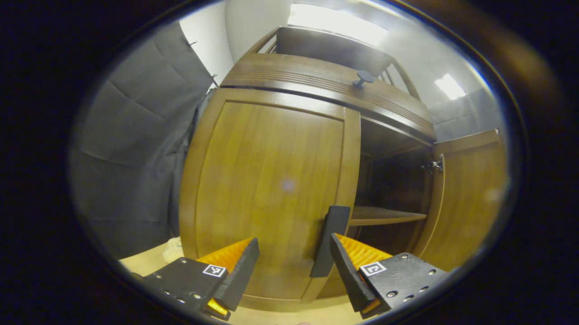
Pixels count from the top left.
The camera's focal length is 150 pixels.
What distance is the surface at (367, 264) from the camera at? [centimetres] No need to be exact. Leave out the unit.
6
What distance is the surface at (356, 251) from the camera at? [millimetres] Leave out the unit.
84
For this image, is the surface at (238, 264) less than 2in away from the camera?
No.
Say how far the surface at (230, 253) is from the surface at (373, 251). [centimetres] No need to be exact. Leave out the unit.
11
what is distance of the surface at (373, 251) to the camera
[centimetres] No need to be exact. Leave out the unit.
8
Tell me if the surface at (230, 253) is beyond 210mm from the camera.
No.
